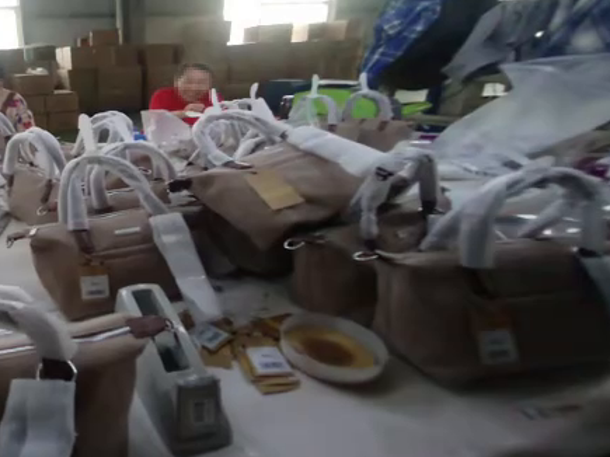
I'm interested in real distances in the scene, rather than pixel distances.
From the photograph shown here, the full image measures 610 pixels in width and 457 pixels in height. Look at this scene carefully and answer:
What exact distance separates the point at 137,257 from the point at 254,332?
20.4 cm

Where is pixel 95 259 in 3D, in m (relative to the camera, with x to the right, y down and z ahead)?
(-0.276, 0.072, 0.600)

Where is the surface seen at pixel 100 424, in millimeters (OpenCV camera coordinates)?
(-165, 226, 382)

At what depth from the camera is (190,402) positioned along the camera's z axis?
46.3 cm

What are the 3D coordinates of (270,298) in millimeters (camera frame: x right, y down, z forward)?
(-55, 145, 781)

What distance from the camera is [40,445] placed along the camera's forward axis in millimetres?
288

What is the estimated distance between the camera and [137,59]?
6.33 meters

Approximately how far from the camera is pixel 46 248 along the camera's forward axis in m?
0.57

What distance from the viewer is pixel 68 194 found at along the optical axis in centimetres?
60.2

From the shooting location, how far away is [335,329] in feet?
2.28

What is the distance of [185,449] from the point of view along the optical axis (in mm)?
487

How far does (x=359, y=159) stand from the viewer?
709mm

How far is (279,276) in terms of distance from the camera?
87.2 centimetres
